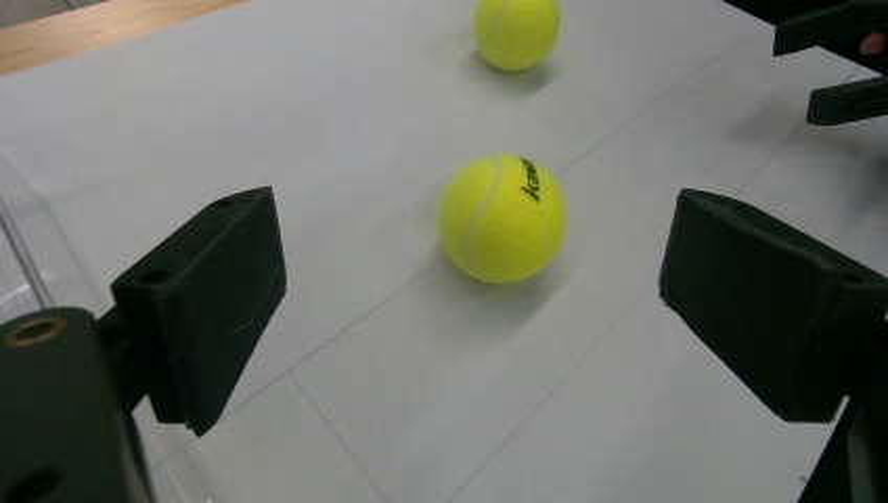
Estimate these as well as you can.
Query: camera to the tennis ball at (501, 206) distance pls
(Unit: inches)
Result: 8.3
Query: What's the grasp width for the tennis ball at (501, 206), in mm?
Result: 61
